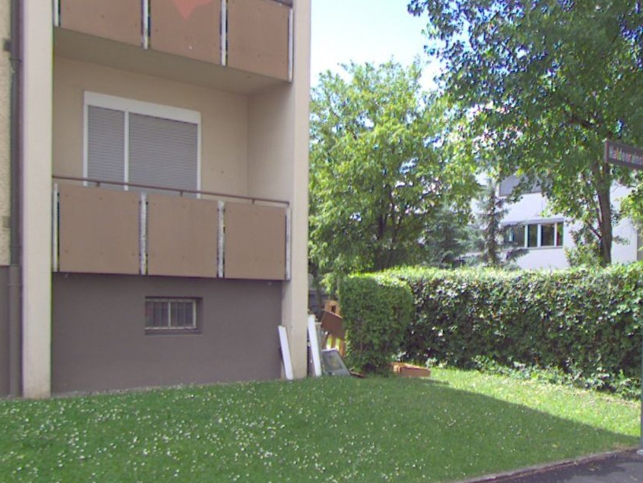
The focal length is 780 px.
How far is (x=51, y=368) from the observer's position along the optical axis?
29.4 feet

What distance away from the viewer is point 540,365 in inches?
496

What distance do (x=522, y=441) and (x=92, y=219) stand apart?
553cm

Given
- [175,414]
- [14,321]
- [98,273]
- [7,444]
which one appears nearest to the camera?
[7,444]

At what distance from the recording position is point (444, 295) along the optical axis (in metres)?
14.8

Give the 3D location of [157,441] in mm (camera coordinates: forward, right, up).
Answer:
(6541, -1410, -1643)

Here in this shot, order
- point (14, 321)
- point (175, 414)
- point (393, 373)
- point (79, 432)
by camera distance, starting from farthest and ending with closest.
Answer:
1. point (393, 373)
2. point (14, 321)
3. point (175, 414)
4. point (79, 432)

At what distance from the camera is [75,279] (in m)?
9.46

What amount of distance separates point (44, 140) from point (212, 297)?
294cm

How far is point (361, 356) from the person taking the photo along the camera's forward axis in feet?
39.4

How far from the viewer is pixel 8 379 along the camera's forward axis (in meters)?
8.88

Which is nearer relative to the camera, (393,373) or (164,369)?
(164,369)

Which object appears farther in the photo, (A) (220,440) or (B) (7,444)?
(A) (220,440)

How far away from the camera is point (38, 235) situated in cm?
899

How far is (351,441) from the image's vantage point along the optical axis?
7025mm

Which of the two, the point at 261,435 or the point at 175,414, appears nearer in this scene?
the point at 261,435

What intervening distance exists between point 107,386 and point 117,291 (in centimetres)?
115

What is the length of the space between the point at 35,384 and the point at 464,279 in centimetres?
816

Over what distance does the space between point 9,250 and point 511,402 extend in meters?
6.29

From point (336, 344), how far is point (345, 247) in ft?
65.9

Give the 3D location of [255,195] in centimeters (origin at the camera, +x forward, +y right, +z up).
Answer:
(1099, -92, 61)

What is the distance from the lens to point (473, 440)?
24.4 feet

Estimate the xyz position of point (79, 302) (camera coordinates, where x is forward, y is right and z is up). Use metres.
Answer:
(9.46, -2.95, -0.72)
